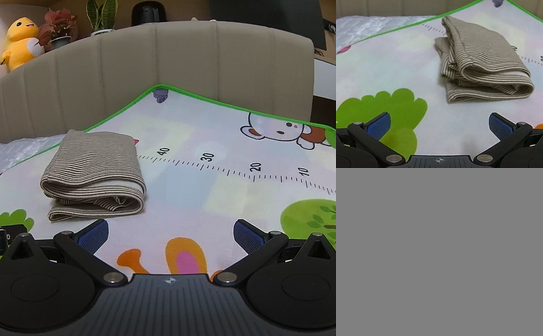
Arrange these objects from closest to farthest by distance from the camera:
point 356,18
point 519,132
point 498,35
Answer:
point 519,132
point 498,35
point 356,18

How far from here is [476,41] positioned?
0.257m

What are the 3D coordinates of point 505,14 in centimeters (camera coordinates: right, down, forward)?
(23.8, -25.0, 47.0)

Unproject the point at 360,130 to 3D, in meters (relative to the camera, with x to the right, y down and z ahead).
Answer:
(-0.049, 0.030, 0.083)

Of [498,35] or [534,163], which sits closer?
[534,163]

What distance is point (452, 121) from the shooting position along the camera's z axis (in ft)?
0.750

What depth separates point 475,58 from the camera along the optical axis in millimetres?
219

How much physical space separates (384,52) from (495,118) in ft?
0.954

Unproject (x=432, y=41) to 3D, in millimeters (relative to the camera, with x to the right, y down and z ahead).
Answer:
(-18, -106, 373)

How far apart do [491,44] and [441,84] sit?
121 millimetres

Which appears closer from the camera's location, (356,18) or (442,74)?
(442,74)

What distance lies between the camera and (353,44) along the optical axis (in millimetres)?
360

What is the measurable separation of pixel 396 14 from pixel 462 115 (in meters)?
0.527

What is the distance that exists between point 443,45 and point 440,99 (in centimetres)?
14.3

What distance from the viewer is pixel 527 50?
37.9 centimetres

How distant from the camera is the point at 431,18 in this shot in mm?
460

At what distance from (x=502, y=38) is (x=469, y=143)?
0.231m

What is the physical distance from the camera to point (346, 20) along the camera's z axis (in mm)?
549

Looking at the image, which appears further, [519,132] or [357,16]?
[357,16]

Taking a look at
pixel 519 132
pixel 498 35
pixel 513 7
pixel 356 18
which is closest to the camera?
pixel 519 132

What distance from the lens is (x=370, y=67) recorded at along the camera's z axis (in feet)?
0.967

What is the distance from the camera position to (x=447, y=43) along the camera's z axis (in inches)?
13.45

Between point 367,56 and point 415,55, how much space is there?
114 mm
